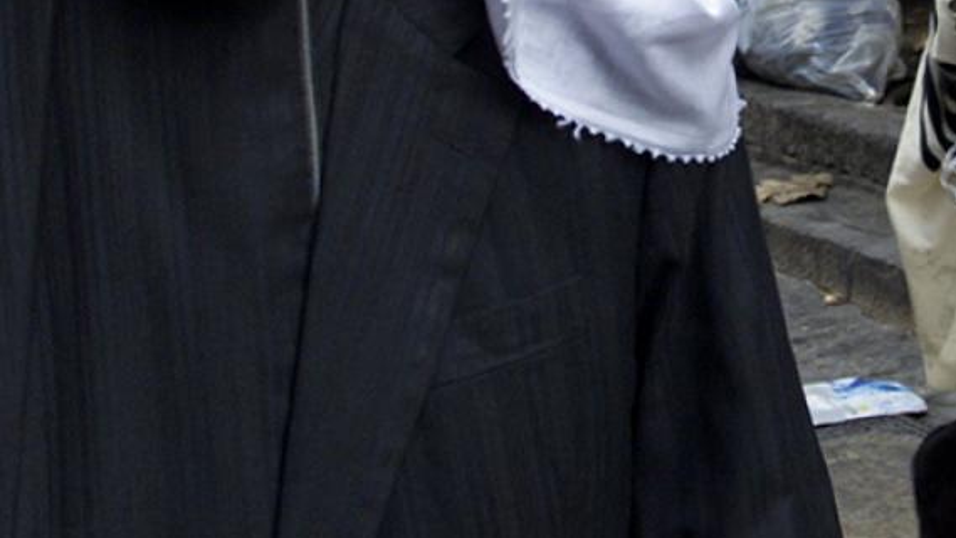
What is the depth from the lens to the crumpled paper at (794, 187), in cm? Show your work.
Opposite edges: (755, 194), (833, 184)
Real size across the view: about 20.6 cm
Apparent size = sqrt((833 - 755)^2 + (194 - 184)^2) = 79 px
Focal length: about 2310 px
Distance = focal length * real size / apparent size = 2310 * 20.6 / 79 = 602.4 cm
